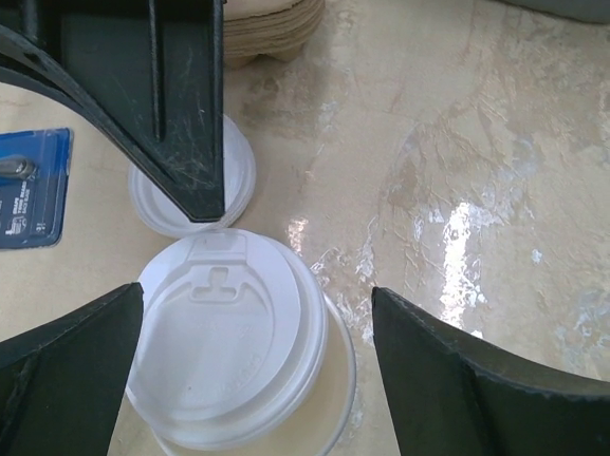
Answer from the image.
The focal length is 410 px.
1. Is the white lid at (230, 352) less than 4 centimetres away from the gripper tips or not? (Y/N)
Y
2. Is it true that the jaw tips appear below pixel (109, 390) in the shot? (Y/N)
N
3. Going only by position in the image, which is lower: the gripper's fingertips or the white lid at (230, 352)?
the white lid at (230, 352)
